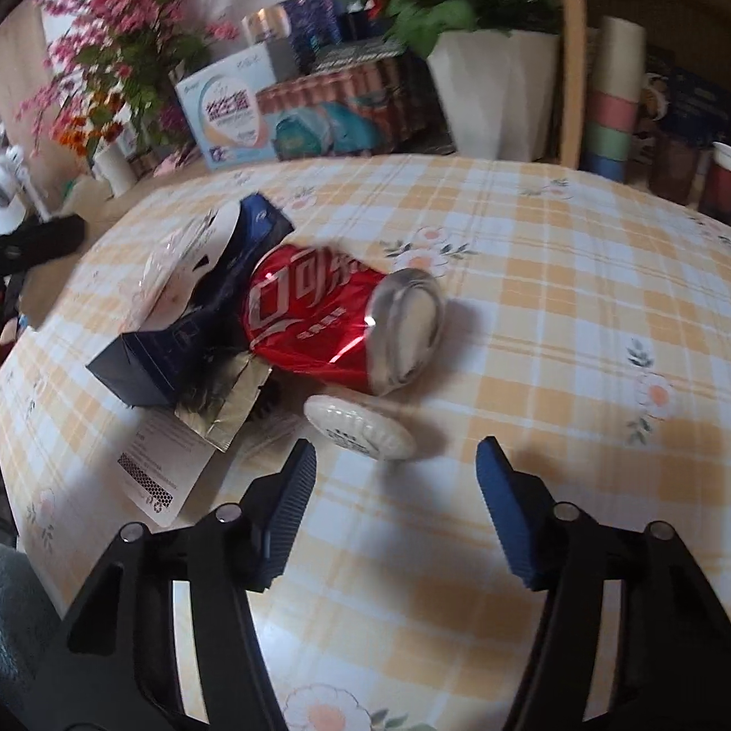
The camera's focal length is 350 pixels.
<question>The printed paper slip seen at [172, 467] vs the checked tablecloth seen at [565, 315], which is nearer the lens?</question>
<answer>The printed paper slip is the nearer one.</answer>
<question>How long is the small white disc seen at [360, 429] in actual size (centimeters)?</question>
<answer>That's around 5.2 centimeters.</answer>
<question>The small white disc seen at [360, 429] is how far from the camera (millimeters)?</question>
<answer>I'd estimate 135 millimeters.</answer>
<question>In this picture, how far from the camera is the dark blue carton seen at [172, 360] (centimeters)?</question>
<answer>About 14.0 centimeters.</answer>
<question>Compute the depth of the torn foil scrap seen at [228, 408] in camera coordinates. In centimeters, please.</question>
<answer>The torn foil scrap seen at [228, 408] sits about 15.2 centimeters away.</answer>
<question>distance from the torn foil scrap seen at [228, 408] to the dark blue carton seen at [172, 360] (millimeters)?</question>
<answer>About 37 millimeters apart.</answer>
